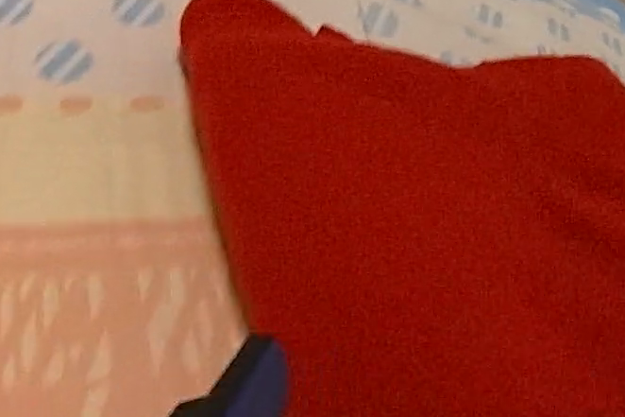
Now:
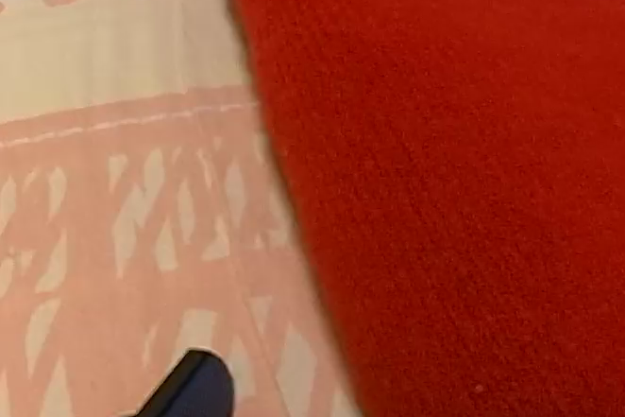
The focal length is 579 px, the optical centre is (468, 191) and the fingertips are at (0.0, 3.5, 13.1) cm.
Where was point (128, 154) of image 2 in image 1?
[153, 269]
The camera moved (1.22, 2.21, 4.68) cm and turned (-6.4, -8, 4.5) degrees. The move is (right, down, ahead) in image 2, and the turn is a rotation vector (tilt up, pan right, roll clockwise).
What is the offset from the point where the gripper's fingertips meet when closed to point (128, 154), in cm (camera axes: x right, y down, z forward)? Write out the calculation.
Match in image 1: (153, 269)
Lens distortion: large, but it mostly cancels out here
Corrected for the turn = (153, 269) rotated by (6.4, 8, -4.5) degrees = (258, 221)
Shift in x = 258 - 128 = 130 px
Pixels from centre = 258 - 468 = -210 px
Depth = (focal length * move right - pixels from centre * move ahead) / shift = (579 * 1.22 - (-210) * 4.68) / 130 = (706.38 - (-982.8)) / 130 = 1689.18 / 130 = 13.0 cm
Right of the camera ≈ -8.7 cm
Down from the camera ≈ -0.9 cm
From the fingertips = (right, down, depth) - fingertips = (-8.7, -0.9, 13.0) - (0.0, 3.5, 13.1) = (-8.7, -4.4, -0.1) cm
Between the fingers? no
